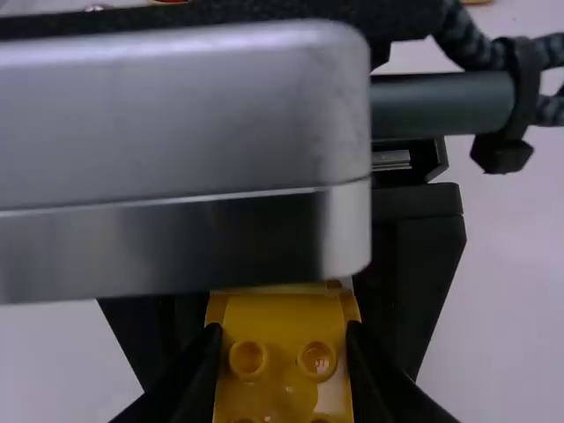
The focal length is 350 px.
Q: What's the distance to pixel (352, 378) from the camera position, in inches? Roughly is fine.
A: 3 in or so.
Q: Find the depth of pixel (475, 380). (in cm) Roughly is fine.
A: I'd estimate 13 cm.
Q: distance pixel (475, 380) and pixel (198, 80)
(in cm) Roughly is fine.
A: The distance is about 15 cm.
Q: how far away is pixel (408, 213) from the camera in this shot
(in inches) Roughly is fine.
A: The camera is 4 in from pixel (408, 213).
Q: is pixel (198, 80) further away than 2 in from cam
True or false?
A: false
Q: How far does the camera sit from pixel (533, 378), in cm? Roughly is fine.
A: Pixel (533, 378) sits about 13 cm away.
